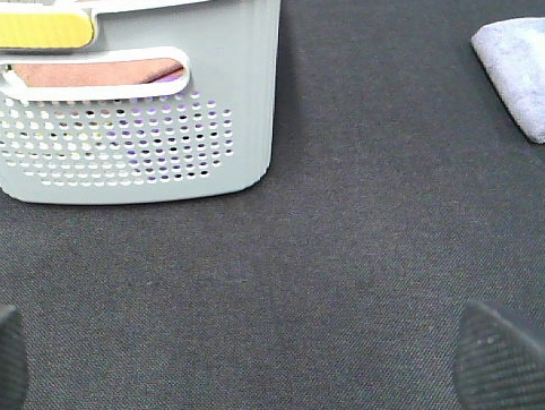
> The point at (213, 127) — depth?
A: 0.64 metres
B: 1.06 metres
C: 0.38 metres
C
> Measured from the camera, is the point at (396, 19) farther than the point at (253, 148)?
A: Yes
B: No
A
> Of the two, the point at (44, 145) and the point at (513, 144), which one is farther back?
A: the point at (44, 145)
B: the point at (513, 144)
B
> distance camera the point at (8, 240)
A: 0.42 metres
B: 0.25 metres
A
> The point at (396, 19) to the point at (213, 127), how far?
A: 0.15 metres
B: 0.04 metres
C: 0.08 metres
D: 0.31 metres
D
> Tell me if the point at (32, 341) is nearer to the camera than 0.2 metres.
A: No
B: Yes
A
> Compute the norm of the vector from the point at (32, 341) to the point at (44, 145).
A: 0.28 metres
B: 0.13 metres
B
